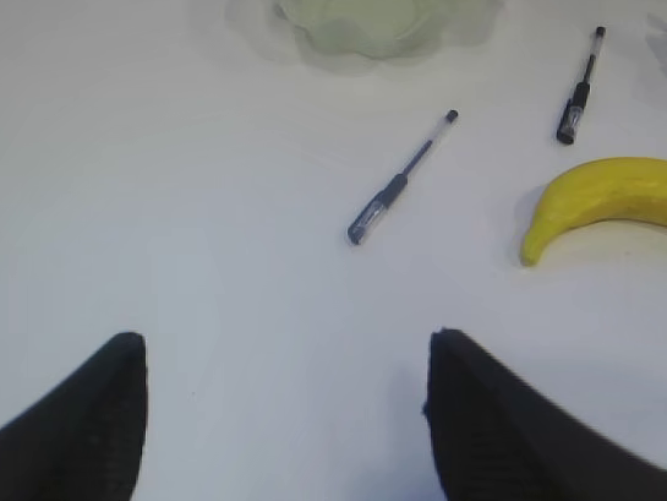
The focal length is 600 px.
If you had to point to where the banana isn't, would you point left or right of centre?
left
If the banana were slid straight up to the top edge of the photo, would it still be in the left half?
no
